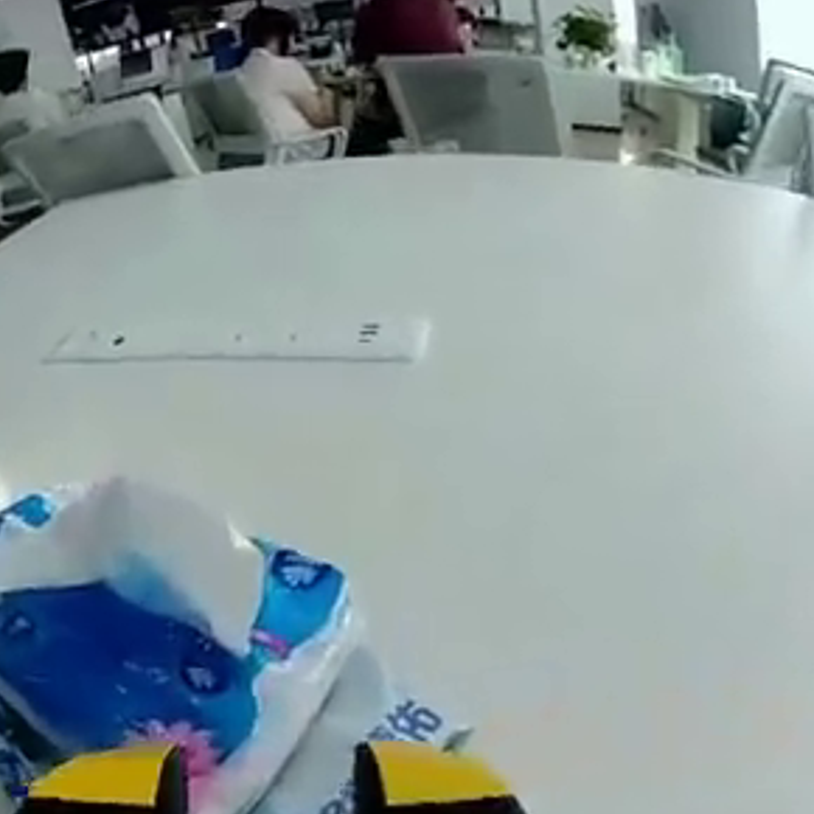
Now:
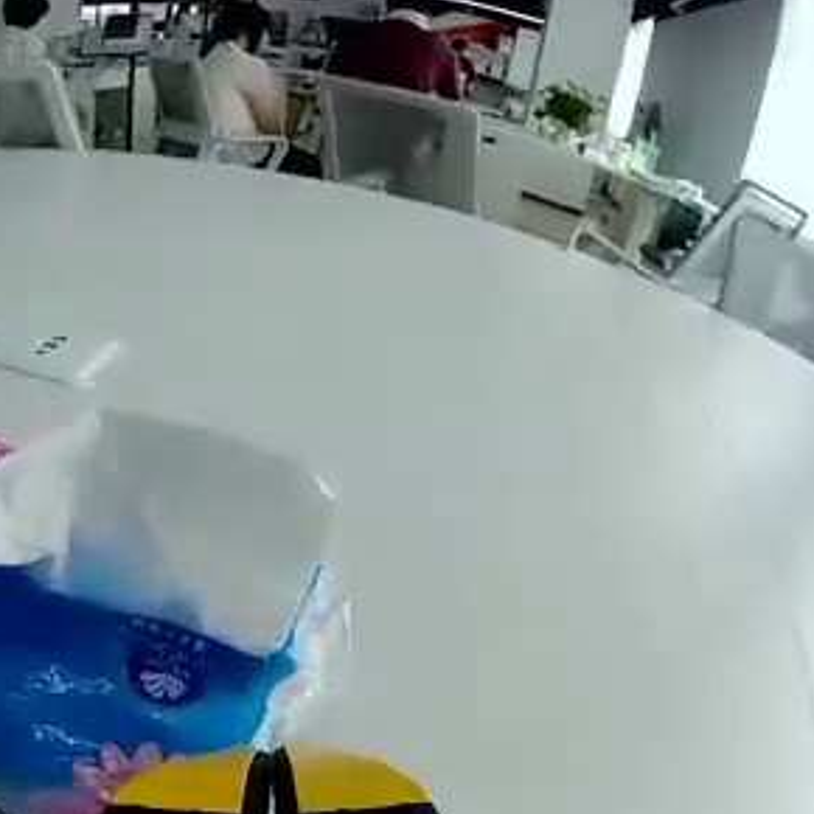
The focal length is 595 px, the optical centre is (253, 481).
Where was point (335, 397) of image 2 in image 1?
[617, 332]
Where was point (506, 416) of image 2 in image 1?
[731, 324]
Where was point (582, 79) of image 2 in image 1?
[588, 0]
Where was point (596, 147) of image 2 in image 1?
[623, 63]
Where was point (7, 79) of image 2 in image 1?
[102, 125]
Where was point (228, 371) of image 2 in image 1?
[528, 328]
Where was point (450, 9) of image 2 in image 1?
out of view
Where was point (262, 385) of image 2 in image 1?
[561, 334]
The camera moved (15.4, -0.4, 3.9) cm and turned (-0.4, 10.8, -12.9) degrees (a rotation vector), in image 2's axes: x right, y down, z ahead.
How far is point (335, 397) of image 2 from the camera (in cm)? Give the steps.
Same point in image 1: (617, 332)
Lens distortion: too large to triangulate
Depth ≈ 35.8 cm
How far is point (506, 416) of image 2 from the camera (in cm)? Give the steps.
Same point in image 1: (731, 324)
Lens distortion: too large to triangulate
Depth ≈ 36.6 cm
